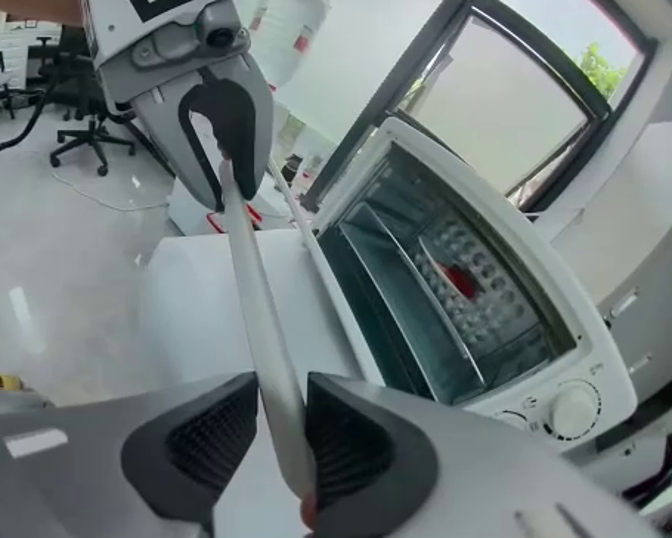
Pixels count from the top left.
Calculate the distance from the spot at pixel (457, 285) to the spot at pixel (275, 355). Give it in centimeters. 32.7
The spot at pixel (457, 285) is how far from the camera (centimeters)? 35.1
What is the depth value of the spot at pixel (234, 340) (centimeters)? 21.8
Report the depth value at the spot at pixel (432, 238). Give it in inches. 19.2
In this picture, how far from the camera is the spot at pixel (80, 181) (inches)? 28.4
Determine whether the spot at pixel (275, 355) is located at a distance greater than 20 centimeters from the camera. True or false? False
